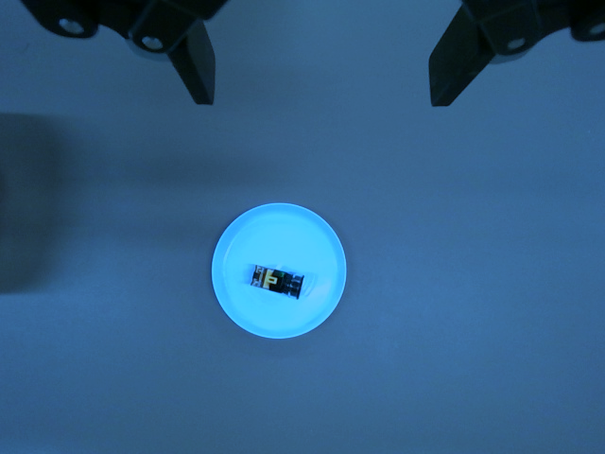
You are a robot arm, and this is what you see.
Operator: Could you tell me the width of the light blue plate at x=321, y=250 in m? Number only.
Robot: 0.187
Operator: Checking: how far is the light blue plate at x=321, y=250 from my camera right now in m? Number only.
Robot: 0.527
